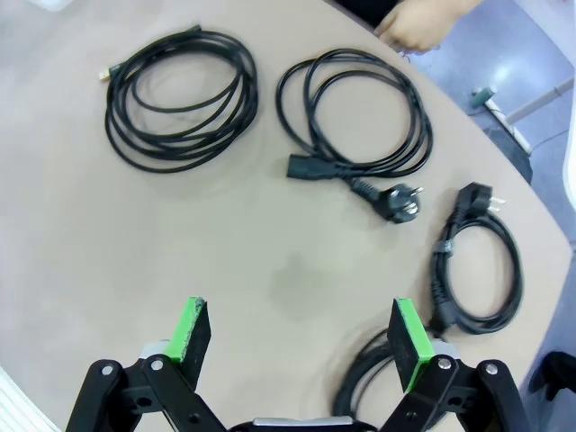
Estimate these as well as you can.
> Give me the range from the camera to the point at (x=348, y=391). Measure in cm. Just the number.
27.9
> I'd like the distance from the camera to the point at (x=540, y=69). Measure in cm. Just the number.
171.3
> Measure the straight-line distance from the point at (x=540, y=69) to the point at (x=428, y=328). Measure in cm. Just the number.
257.7
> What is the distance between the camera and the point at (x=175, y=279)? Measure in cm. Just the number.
28.3
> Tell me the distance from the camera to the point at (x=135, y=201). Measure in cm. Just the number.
28.7
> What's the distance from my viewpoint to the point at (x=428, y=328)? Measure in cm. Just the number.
31.1
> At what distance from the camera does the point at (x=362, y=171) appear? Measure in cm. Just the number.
32.1
